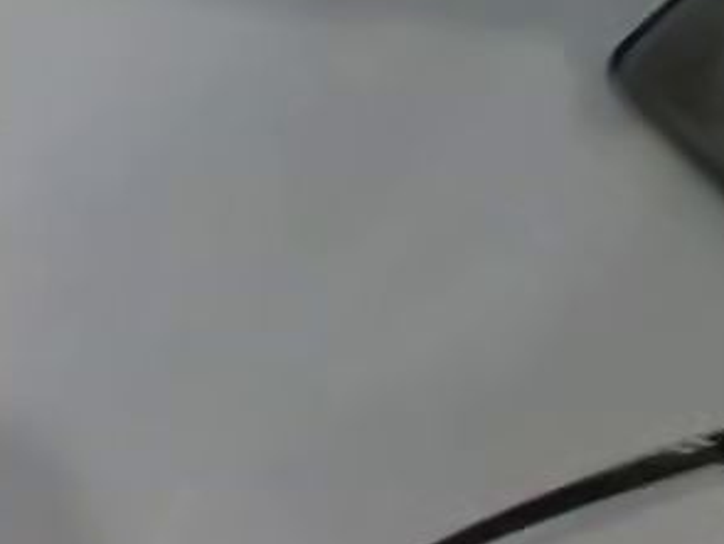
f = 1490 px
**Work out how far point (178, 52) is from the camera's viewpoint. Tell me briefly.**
Point (178, 52) is at a depth of 43.3 centimeters.

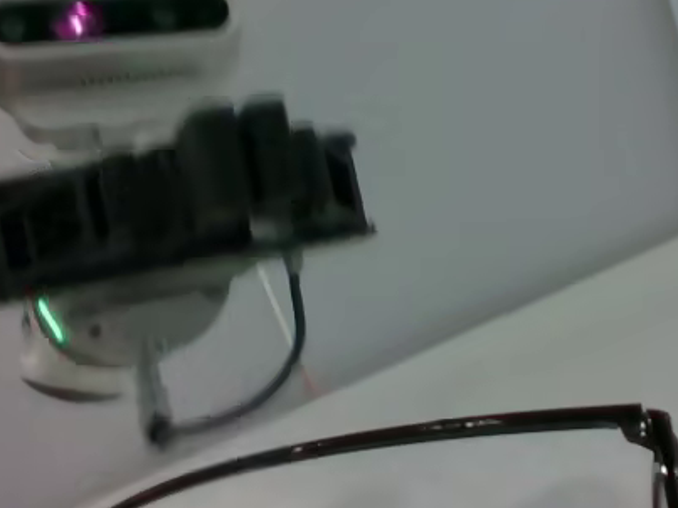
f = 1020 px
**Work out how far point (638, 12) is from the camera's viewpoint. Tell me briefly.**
Point (638, 12) is at a depth of 82.6 centimeters.

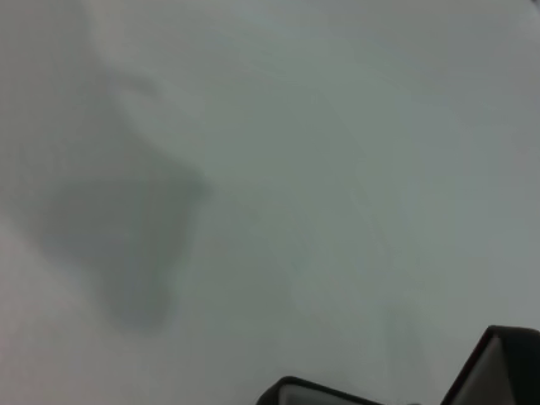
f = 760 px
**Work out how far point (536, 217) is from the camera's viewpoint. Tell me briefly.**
Point (536, 217) is at a depth of 42.1 centimeters.

